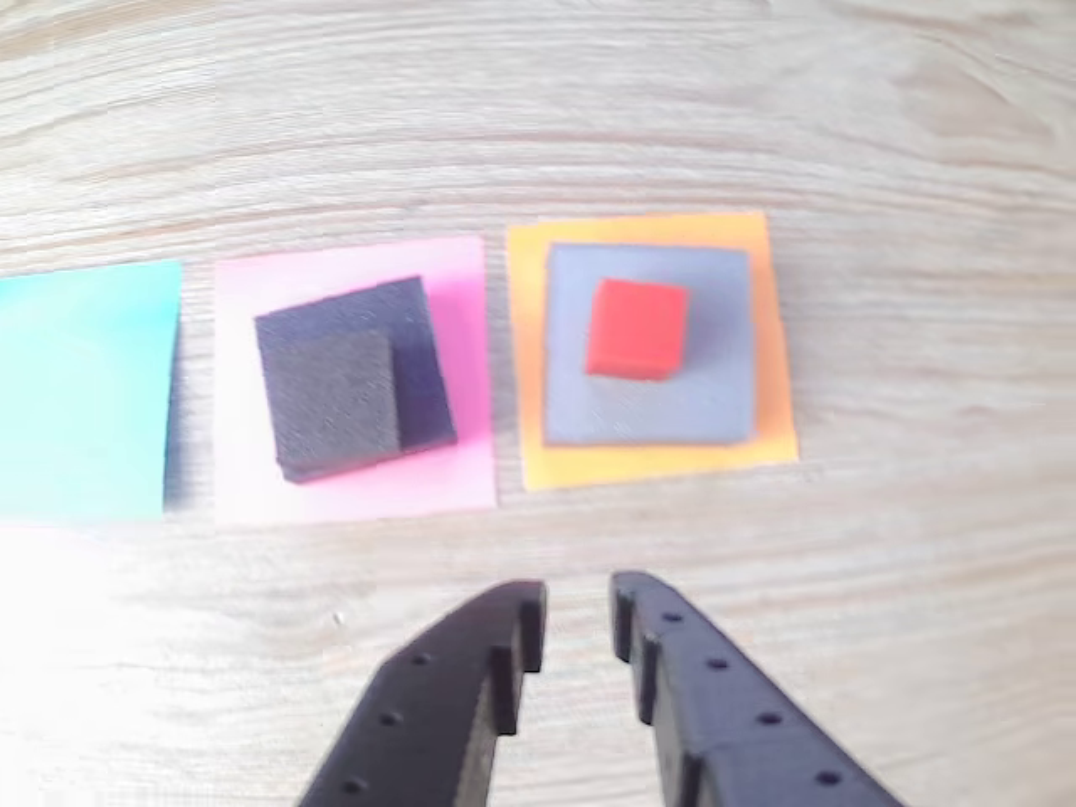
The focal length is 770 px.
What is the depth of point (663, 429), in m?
0.293
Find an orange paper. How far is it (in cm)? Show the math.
Location: (774, 446)
Edges: (634, 217), (662, 474)
Apparent size = √((662 - 634)² + (474 - 217)²) = 259 px
Real size ≈ 11.0 cm
Depth = focal length × real size / apparent size = 770 × 11.0 / 259 = 32.7 cm
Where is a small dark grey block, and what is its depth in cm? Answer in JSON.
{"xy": [335, 404], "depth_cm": 26.7}
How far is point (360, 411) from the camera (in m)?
0.266
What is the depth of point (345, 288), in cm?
31.5
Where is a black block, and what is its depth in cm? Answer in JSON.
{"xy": [431, 379], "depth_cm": 28.4}
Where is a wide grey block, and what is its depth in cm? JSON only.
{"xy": [728, 395], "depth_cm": 29.6}
